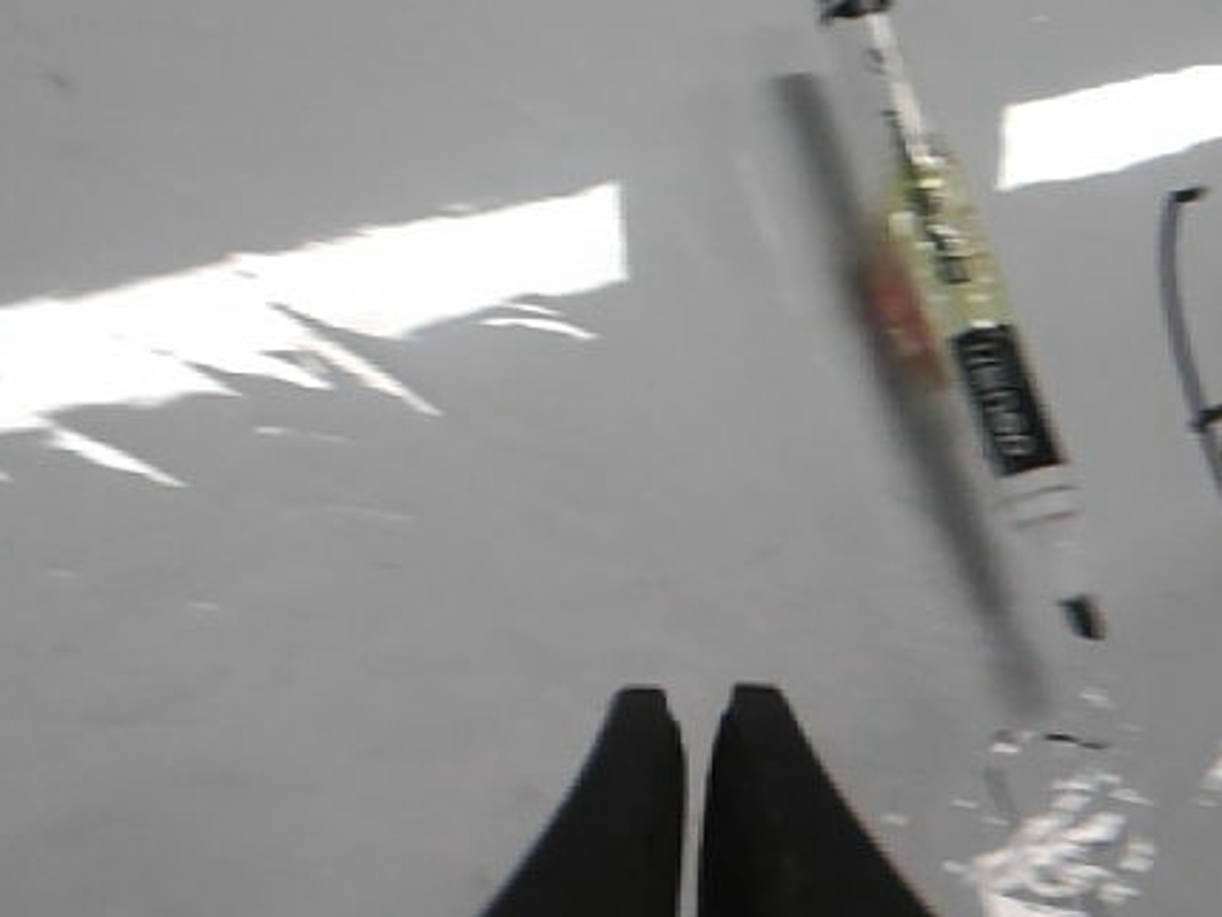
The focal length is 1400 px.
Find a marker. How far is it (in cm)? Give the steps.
Position in the image: (935, 274)
Edge pixels: (892, 335), (1006, 290)
Size in the image = sqrt((1006 - 892)^2 + (335 - 290)^2) = 123 px
Actual size ≈ 2.5 cm
Depth = focal length * actual size / size in the image = 1400 * 2.5 / 123 = 28.5 cm
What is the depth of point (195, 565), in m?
0.220
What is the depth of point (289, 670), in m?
0.220
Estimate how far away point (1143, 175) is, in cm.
33.7
